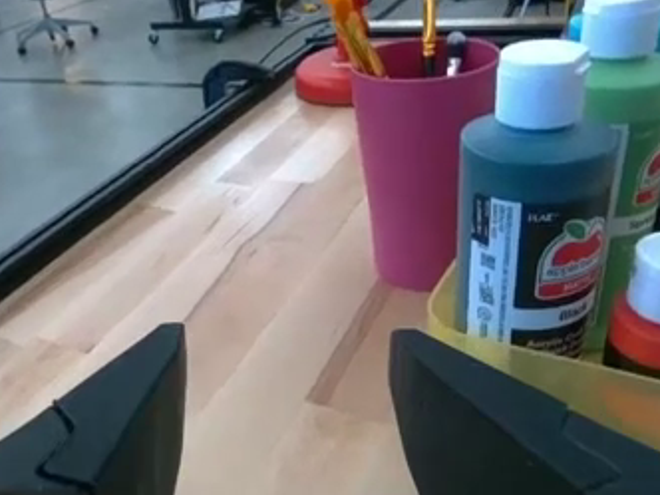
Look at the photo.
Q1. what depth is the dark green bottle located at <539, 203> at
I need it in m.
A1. 0.221 meters.

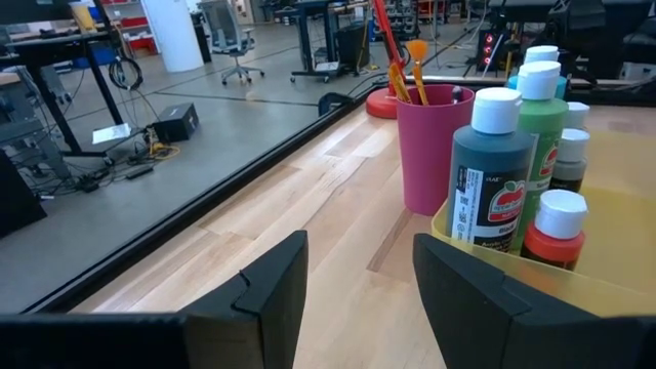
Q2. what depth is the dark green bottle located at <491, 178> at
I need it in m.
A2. 0.210 meters.

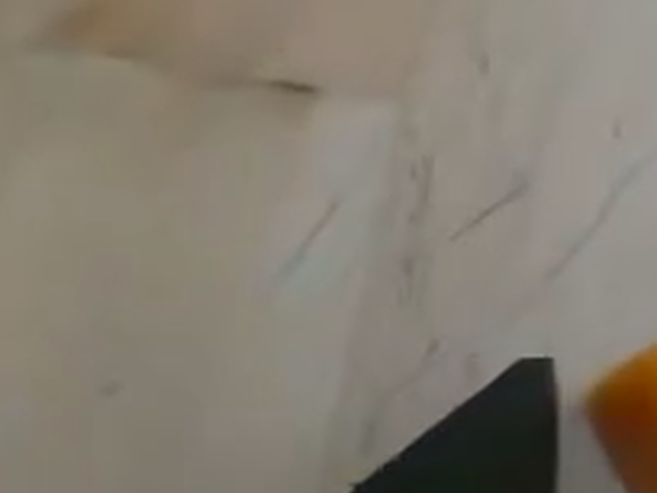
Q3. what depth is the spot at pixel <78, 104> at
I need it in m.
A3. 0.128 meters.

